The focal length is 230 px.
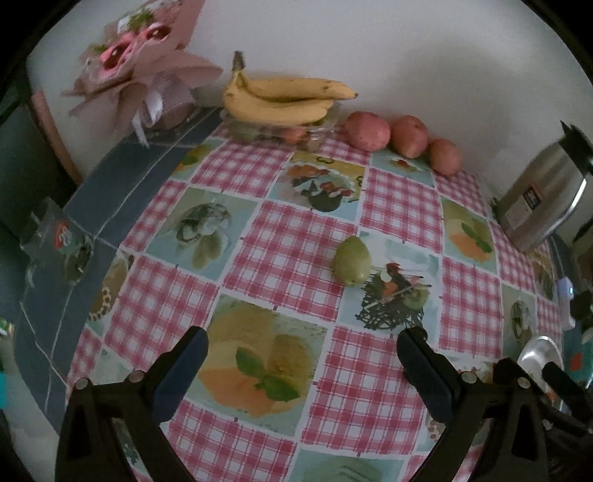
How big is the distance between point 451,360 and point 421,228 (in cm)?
17.5

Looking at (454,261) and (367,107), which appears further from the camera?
(367,107)

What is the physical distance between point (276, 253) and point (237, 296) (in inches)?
2.52

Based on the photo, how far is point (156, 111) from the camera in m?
0.255

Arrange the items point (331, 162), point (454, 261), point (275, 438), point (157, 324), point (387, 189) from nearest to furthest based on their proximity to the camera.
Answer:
point (275, 438)
point (157, 324)
point (454, 261)
point (387, 189)
point (331, 162)

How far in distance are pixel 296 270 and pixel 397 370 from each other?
0.151 metres

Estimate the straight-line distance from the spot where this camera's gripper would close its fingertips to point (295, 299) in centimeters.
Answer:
9.9

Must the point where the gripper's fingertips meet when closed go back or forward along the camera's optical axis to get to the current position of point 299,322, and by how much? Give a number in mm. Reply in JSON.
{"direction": "forward", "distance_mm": 88}

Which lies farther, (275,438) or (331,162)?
(331,162)

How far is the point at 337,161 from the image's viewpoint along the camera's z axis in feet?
1.083

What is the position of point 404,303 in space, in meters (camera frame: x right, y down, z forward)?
(0.116, 0.047, 0.232)

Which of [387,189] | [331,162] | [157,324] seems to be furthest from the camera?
[331,162]

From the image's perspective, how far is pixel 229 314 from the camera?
21.7 centimetres

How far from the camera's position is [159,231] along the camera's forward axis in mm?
256

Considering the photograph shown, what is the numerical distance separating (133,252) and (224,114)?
0.251 m

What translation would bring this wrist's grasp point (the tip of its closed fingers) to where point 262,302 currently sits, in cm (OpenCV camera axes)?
(-3.8, 0.7, 9.4)

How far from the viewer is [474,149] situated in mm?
323

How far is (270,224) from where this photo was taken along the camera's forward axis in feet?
0.880

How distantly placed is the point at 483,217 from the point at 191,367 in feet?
1.505

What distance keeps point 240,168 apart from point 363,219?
0.189 m

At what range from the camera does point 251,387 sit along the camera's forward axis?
0.186 m

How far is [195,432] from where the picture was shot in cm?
15.6

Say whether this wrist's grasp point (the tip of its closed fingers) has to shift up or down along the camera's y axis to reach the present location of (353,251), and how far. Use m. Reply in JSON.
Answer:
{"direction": "up", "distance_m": 0.044}

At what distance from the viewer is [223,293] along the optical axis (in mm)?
226

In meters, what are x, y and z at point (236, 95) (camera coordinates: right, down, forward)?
(-0.101, -0.259, 0.278)

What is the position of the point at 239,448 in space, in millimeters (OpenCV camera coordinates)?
(-57, 175, 154)

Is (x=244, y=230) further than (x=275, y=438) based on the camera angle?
Yes
